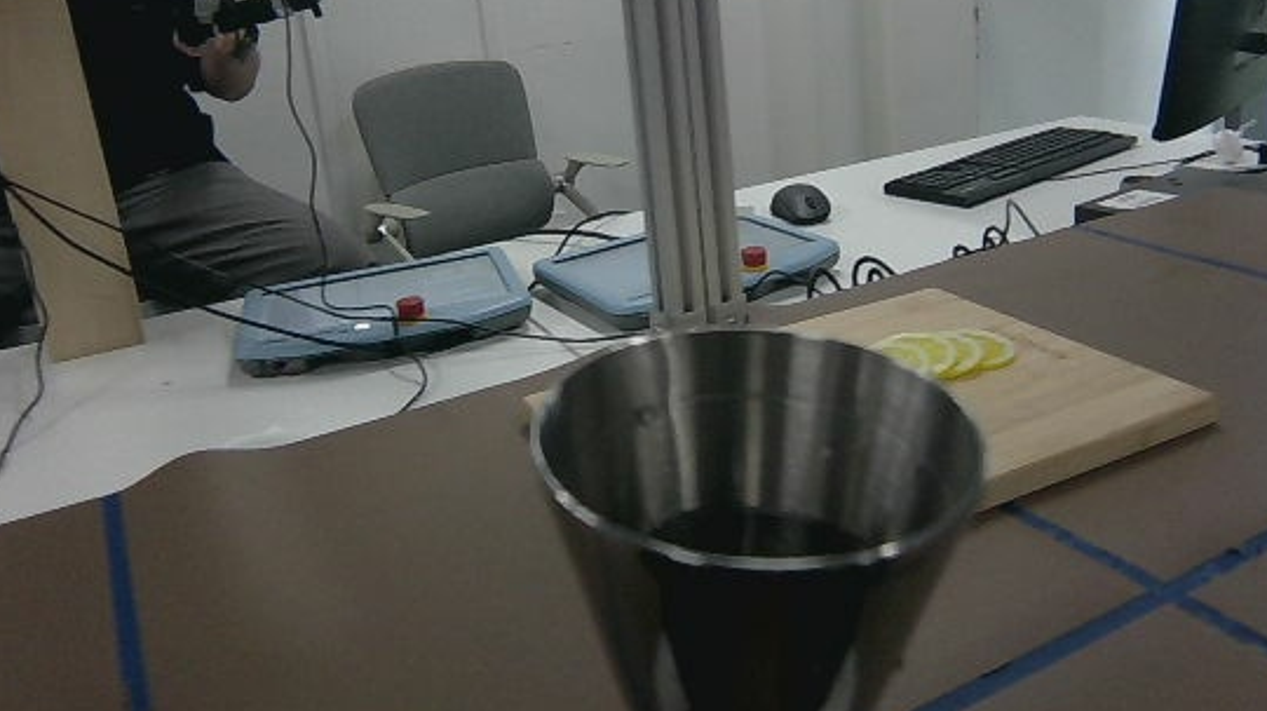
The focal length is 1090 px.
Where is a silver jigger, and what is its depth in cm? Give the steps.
Location: (728, 630)
Edges: (571, 550), (949, 550)
Span in the image = 949 - 571 = 378 px
True span ≈ 5.7 cm
Distance = focal length * true span / span in the image = 1090 * 5.7 / 378 = 16.4 cm
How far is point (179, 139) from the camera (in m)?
1.546
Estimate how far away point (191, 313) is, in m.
1.283
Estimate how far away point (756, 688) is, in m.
0.155
